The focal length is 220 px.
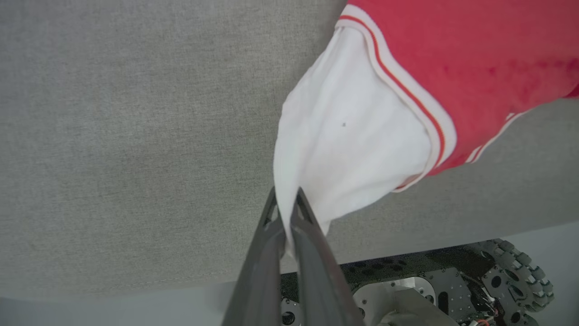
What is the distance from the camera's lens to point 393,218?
18.4 cm

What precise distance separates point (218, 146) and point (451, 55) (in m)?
0.177

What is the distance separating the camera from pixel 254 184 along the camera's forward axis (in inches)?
6.78

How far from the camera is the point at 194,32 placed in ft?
0.527

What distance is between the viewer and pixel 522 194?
18.9 cm

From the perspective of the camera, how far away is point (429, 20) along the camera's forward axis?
0.476 feet

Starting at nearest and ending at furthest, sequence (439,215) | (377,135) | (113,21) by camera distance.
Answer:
(377,135) < (113,21) < (439,215)

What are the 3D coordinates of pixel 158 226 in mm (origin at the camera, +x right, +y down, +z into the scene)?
(-104, 56, 172)

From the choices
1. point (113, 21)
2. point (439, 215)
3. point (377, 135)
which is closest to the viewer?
point (377, 135)

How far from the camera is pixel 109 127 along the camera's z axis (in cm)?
16.2

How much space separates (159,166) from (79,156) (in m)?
0.063

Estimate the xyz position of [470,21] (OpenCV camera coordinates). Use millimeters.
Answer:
(129, -96, 151)

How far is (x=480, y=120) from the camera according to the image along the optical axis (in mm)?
146

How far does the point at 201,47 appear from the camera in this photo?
0.161 meters

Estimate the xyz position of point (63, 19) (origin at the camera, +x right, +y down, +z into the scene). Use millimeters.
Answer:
(-177, -107, 159)

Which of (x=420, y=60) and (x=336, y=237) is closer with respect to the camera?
(x=420, y=60)

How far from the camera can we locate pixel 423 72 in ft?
0.467

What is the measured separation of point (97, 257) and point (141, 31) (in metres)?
0.183

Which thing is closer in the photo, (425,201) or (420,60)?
(420,60)

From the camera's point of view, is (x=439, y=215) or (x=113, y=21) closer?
(x=113, y=21)

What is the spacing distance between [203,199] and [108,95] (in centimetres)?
10.5

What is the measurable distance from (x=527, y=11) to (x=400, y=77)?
14.1 centimetres

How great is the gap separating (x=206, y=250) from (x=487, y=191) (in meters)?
0.244
